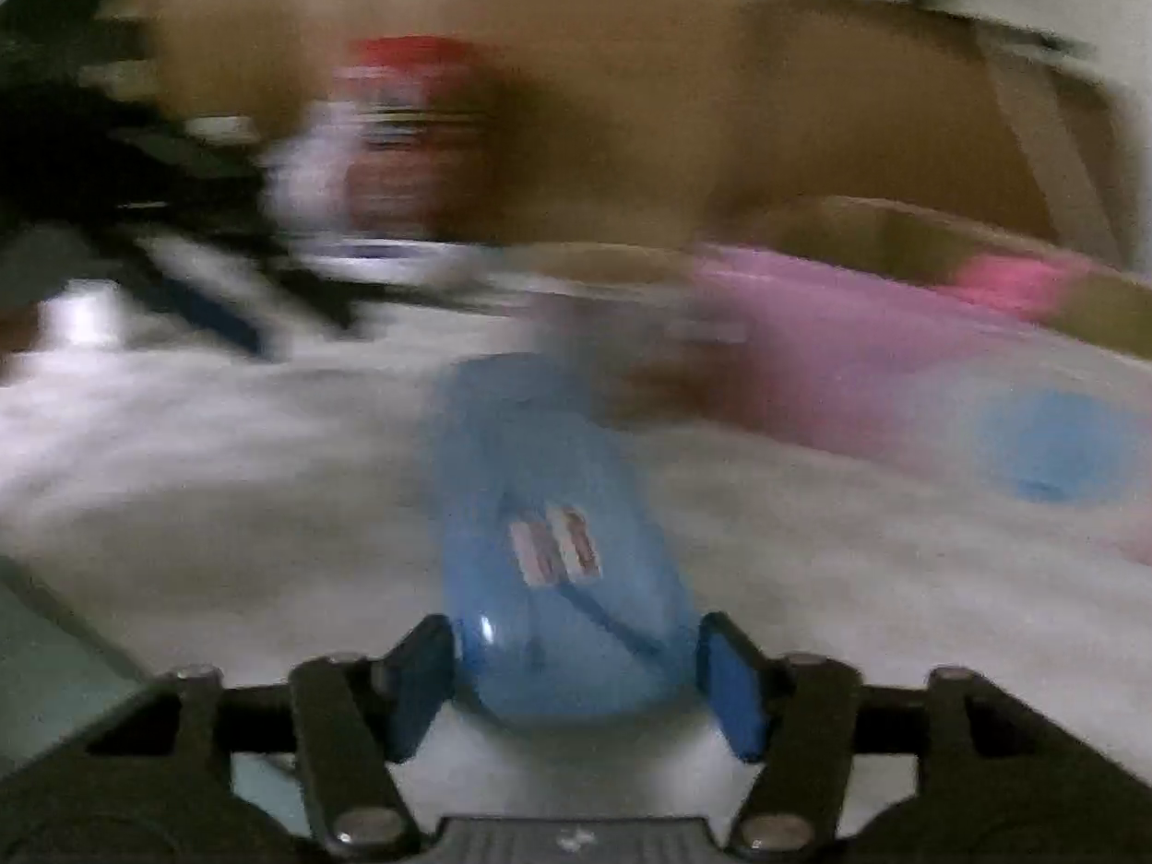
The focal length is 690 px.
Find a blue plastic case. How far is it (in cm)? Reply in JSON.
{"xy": [572, 615], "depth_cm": 12.8}
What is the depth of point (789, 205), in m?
0.53
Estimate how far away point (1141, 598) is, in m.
0.17
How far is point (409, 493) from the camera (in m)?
0.21
